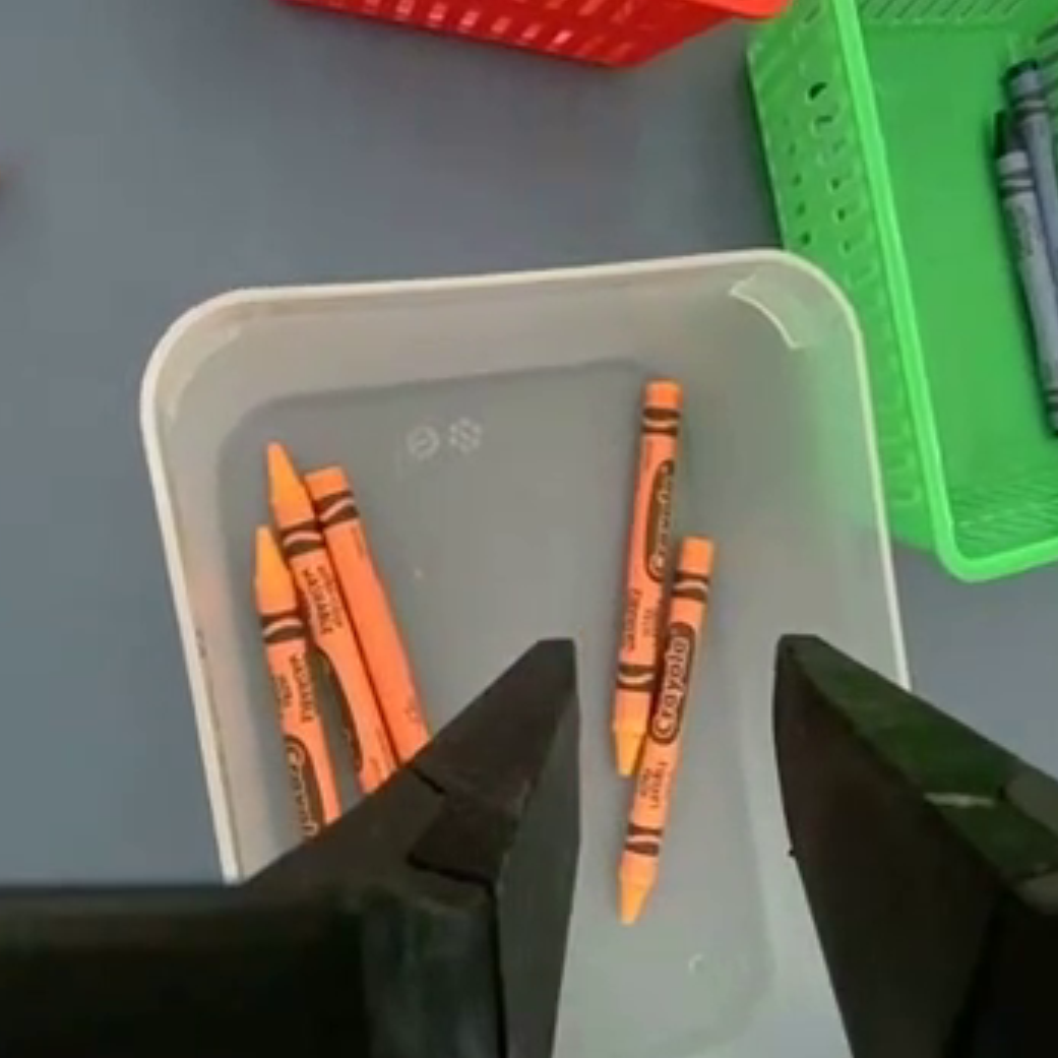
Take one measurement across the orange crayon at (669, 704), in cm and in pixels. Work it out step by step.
True span ≈ 9.3 cm
Edges: (628, 923), (701, 536)
Span in pixels = √((701 - 628)² + (923 - 536)²) = 394 px
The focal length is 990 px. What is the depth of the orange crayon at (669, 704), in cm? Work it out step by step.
Depth = focal length × true span / span in pixels = 990 × 9.3 / 394 = 23.4 cm
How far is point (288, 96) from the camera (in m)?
0.22
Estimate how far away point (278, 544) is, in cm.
21.0
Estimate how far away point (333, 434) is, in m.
0.22
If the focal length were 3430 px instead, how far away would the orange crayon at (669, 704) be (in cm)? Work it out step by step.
Depth = focal length × true span / span in pixels = 3430 × 9.3 / 394 = 81.0 cm
